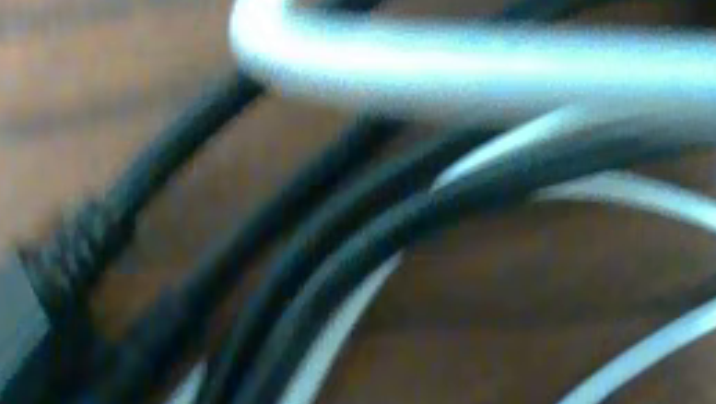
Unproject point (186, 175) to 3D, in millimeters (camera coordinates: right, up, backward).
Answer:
(-19, 3, -108)

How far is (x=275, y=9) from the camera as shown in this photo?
10.9cm

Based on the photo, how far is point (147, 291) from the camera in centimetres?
10.8

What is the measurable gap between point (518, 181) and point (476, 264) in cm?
1.1

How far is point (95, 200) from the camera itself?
0.358 feet

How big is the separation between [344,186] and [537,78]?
0.025 m

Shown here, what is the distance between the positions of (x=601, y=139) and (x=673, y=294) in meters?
0.020

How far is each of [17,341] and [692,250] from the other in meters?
0.076

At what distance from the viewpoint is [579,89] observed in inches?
4.01

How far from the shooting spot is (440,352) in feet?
0.334

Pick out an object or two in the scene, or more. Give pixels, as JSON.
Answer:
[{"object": "black cable", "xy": [446, 203]}]

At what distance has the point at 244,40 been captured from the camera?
0.358ft

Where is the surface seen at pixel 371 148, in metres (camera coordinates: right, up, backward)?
(0.002, 0.006, -0.105)

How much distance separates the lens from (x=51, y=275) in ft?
0.353

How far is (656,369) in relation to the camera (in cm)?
9.8
